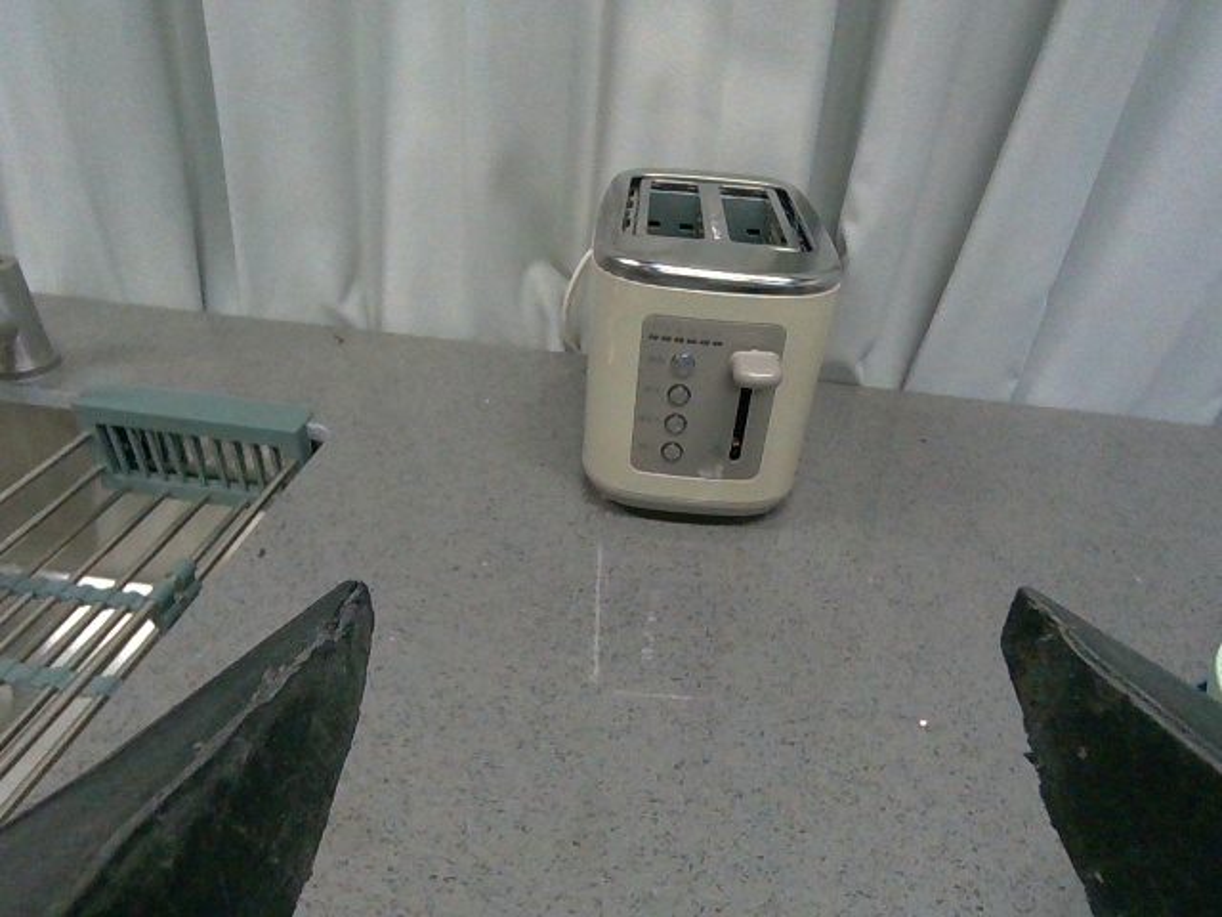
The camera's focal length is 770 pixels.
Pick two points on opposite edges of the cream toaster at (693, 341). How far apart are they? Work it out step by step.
True size ~ 14.6 cm
Endpoints: (585, 330), (822, 356)
Size in pixels = sqrt((822 - 585)**2 + (356 - 330)**2) = 238 px
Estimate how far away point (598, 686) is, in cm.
40.7
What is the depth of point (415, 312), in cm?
75.7
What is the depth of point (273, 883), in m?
0.08
